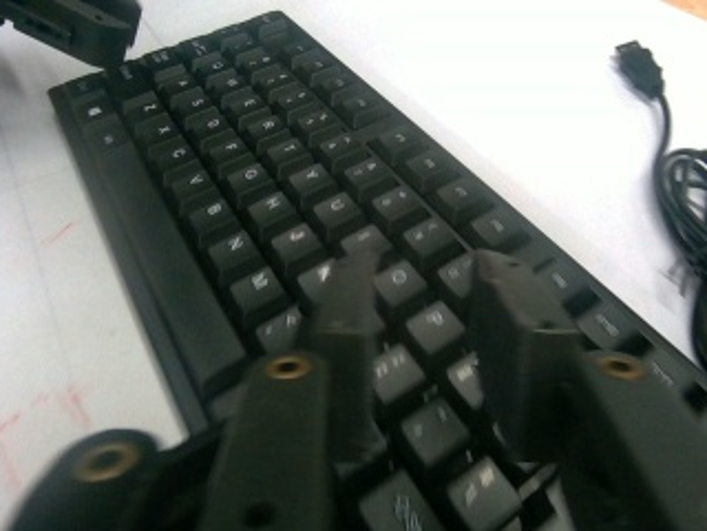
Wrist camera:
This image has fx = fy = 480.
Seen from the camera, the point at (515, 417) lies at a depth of 7 cm.
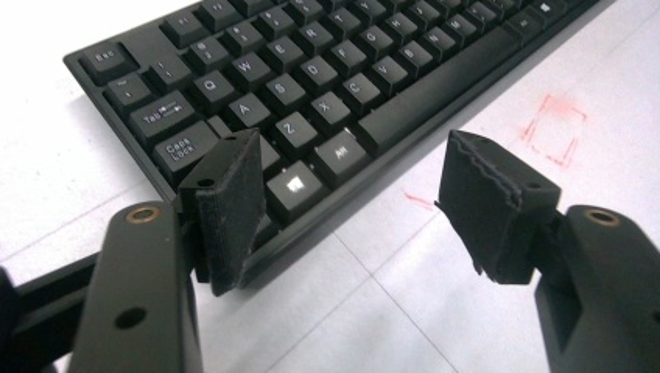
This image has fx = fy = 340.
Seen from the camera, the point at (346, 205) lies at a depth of 15 cm.
